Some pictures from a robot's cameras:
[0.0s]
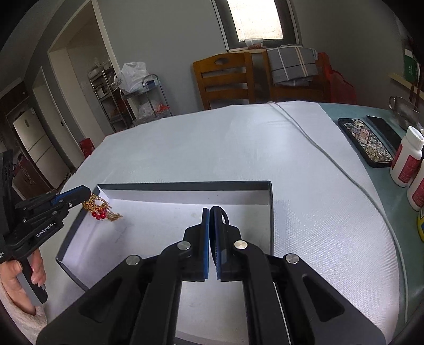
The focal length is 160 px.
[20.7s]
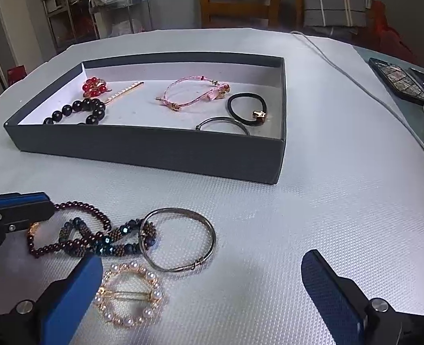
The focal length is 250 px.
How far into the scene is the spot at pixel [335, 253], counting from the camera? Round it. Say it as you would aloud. five inches
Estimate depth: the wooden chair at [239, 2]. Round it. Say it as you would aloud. forty inches
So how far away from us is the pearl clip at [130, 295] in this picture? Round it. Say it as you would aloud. five inches
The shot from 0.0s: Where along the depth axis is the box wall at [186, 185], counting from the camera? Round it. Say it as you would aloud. eight inches
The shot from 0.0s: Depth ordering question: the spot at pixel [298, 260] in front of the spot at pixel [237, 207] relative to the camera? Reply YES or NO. YES
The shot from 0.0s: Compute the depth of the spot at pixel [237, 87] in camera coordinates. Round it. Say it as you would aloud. thirty-nine inches
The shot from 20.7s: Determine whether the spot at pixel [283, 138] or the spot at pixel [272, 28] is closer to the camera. the spot at pixel [283, 138]
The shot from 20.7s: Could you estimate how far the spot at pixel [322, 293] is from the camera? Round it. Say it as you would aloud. three inches
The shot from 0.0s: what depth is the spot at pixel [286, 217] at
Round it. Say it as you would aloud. seven inches
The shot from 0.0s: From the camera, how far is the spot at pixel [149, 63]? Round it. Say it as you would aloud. thirty-eight inches
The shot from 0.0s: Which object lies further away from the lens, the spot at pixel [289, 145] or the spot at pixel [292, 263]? the spot at pixel [289, 145]
